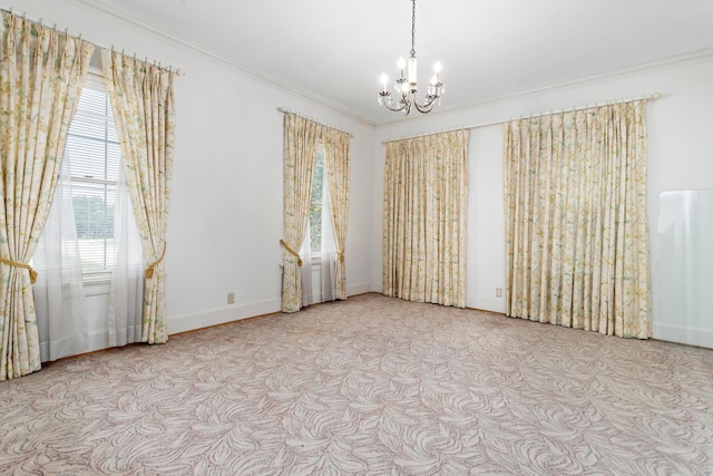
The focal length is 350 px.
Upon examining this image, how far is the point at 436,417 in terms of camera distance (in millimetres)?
2131

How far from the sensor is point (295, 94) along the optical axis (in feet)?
15.7

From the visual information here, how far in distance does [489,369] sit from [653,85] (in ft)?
12.1

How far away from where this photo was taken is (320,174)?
210 inches

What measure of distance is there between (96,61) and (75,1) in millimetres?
451

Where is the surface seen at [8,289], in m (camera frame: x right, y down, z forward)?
(-2.50, 0.37, 2.51)

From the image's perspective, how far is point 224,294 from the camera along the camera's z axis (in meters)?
4.07

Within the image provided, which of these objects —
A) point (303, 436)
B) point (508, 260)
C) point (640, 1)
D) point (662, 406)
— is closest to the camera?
point (303, 436)

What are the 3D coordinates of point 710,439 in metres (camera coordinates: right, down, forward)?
(1.96, 1.12, 1.93)

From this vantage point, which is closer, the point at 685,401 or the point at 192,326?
the point at 685,401

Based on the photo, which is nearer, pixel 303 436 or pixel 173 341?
pixel 303 436

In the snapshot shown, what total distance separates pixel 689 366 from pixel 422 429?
2.68 meters

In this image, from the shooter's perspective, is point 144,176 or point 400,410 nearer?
point 400,410

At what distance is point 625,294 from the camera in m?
3.89

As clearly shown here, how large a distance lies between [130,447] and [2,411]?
38.9 inches

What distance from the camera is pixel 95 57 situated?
3018 mm

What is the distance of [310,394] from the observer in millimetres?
2408

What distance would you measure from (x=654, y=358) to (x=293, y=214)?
413 cm

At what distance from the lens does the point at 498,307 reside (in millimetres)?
4945

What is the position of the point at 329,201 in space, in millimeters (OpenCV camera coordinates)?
(-418, -563, 5355)

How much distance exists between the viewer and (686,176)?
3.69 meters

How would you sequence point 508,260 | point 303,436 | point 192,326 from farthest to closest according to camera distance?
point 508,260 > point 192,326 > point 303,436

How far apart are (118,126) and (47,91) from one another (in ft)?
1.66
